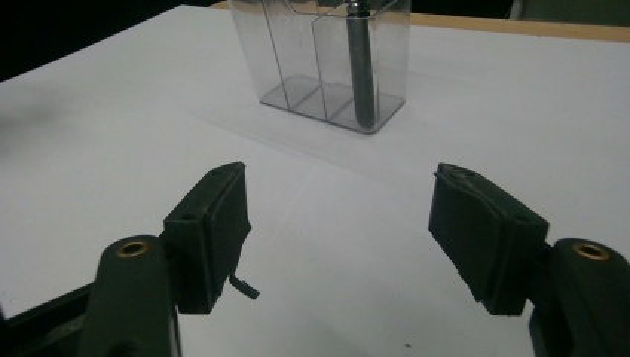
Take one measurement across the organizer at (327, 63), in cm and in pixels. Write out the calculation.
True size ≈ 13.2 cm
Opposite edges: (248, 67), (406, 67)
Size in pixels = 406 − 248 = 158 px
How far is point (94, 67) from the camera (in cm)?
44.3
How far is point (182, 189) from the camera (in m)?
0.23
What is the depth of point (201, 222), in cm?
7.0
